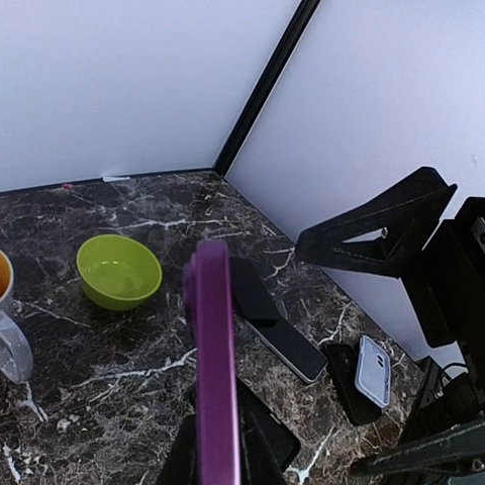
<question>whats closer to the camera the purple case or the green bowl</question>
<answer>the purple case</answer>
<question>Would the green bowl go between two walls 0.2 metres apart? Answer yes or no.</question>
<answer>yes</answer>
<question>How far back from the lens is the phone located at (x=306, y=361)?</question>
<answer>approx. 0.500 metres</answer>
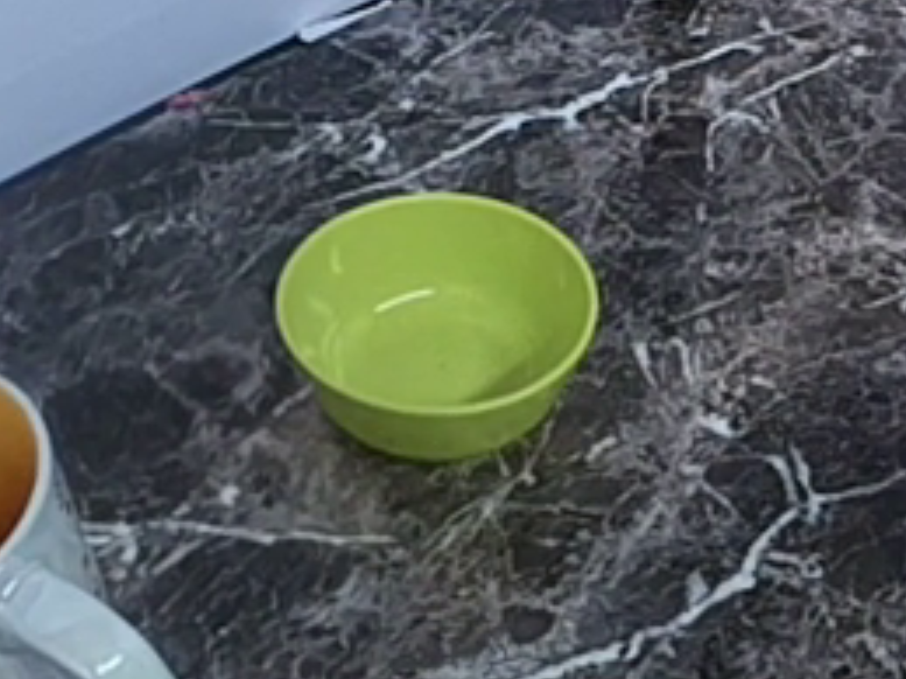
<question>How far back from the lens is the green bowl?</question>
<answer>approx. 0.466 metres</answer>
